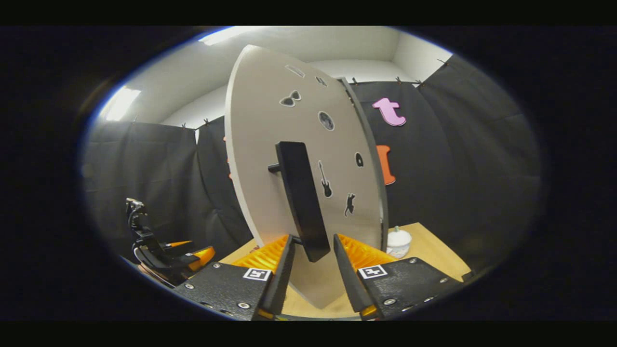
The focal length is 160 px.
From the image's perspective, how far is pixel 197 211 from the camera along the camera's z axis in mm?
823

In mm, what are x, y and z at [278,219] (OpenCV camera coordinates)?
(-26, 40, 124)

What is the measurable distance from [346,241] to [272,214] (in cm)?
6.7

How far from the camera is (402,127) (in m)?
0.356

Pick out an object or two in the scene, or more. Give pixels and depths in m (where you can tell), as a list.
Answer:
- white pot (398,242)
- cabinet door (270,159): 0.129 m

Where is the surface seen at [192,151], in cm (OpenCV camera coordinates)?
(-79.5, -19.8, 81.2)

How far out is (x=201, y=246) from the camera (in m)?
0.840

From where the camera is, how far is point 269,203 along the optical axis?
12.1 cm

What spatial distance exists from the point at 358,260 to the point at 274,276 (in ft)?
0.175

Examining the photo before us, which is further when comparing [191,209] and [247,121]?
[191,209]

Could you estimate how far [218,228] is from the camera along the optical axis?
85.8 centimetres

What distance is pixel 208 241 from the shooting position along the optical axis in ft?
2.783

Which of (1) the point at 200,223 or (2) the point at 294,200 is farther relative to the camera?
(1) the point at 200,223

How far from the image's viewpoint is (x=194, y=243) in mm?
826

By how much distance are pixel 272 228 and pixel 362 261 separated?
0.076 meters

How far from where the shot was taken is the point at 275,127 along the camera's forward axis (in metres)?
0.139

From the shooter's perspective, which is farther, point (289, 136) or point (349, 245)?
point (289, 136)

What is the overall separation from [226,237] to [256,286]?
106.5 cm
